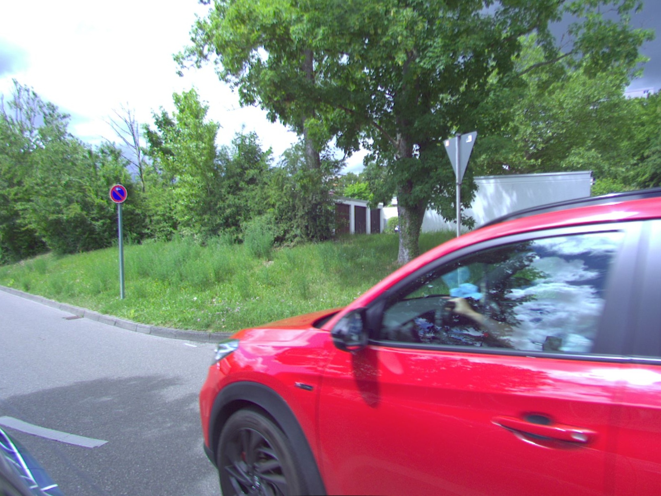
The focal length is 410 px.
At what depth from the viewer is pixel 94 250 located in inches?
897

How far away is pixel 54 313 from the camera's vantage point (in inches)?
426

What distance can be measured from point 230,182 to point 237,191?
1.67 feet

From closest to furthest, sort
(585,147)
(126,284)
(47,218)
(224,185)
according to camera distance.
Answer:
(126,284) < (224,185) < (47,218) < (585,147)

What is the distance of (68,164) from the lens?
23.1 metres

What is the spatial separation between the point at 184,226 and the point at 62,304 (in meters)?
8.94

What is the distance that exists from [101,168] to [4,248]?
871cm

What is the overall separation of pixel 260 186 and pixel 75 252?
42.0 feet

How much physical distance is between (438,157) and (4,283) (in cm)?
1994

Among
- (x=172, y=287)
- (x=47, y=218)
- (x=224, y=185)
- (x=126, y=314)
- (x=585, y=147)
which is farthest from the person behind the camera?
(x=585, y=147)

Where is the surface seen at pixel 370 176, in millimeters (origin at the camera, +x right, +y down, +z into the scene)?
(5493, -9552, 56152)

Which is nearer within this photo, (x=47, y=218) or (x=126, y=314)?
(x=126, y=314)

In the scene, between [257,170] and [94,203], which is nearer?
[257,170]

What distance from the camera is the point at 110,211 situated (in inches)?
875

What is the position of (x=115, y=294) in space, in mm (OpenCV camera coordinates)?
(-5601, 1175, 10903)

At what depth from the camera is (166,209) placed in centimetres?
2192

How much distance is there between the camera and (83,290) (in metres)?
12.5

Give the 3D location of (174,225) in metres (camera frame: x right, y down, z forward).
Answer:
(-8.37, -1.17, 22.44)

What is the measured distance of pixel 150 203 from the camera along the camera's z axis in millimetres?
23178

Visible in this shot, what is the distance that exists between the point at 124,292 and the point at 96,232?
15.1 meters

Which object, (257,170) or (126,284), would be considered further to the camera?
(257,170)

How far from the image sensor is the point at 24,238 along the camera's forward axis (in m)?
26.8

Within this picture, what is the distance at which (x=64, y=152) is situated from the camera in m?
22.3
